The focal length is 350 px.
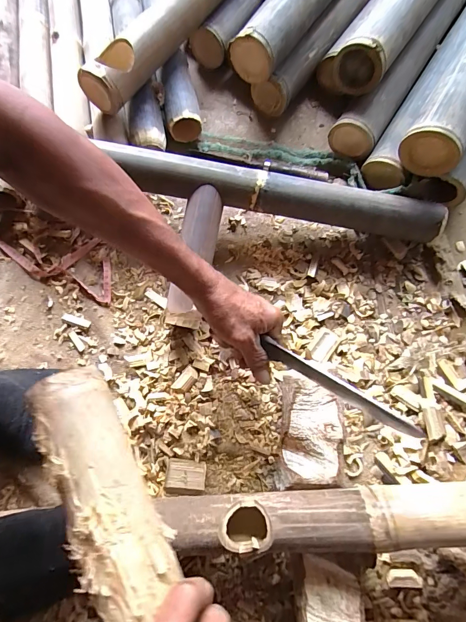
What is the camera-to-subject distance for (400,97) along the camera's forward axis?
0.565 meters

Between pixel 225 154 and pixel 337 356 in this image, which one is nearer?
pixel 337 356

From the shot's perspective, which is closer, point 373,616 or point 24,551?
point 24,551

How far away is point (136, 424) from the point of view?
0.467 meters

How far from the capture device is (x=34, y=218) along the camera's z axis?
1.784 ft

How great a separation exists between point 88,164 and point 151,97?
13.61 inches

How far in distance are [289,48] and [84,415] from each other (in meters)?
0.603

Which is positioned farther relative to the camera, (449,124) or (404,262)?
(404,262)

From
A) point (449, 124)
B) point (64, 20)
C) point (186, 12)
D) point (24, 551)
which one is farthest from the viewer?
point (64, 20)

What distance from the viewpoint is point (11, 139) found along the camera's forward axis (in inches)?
9.70

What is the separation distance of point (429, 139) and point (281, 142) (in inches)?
9.47

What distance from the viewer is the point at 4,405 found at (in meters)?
0.427

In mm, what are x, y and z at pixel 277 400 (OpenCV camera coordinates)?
(61, 120, 502)

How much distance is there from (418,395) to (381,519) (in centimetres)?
18.4

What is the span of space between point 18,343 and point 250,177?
0.416m

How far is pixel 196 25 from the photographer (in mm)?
555

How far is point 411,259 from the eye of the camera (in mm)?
549

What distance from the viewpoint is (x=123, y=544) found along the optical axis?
282mm

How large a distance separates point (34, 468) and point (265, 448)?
299 mm

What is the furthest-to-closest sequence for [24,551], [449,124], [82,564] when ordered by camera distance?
[449,124], [24,551], [82,564]

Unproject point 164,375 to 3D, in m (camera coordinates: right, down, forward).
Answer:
(-0.099, 0.087, 0.498)

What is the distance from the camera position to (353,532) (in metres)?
0.374

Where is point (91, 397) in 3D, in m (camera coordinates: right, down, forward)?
(-0.128, 0.075, 0.315)
